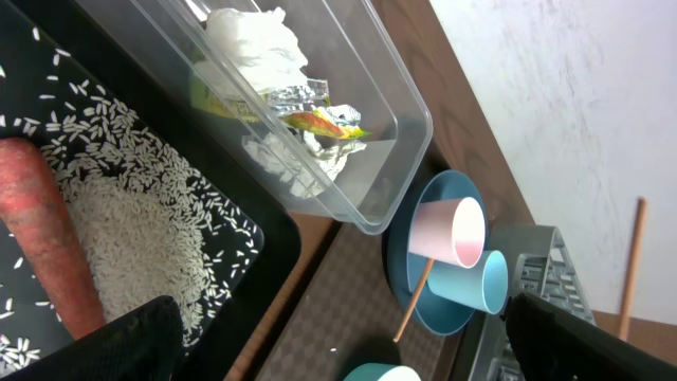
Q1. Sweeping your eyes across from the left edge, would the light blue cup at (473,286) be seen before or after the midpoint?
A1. after

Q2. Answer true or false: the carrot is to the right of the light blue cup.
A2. false

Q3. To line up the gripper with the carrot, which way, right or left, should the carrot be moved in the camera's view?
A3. right

